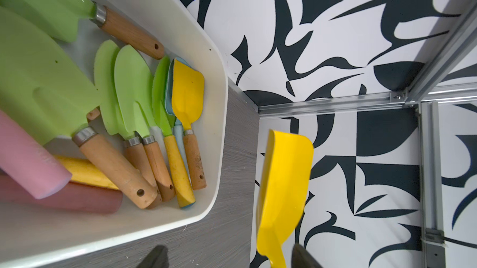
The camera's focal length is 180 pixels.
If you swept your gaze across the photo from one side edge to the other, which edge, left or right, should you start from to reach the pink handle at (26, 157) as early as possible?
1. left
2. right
1.
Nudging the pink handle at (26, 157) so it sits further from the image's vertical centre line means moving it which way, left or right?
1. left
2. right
1.
